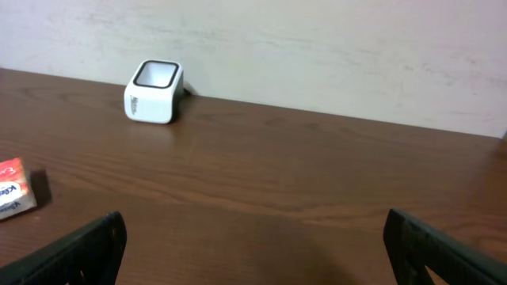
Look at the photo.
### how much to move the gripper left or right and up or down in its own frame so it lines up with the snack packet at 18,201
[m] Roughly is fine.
Move 0.25 meters left and 0.10 meters down.

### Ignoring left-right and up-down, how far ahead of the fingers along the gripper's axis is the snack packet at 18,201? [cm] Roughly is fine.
14 centimeters forward.

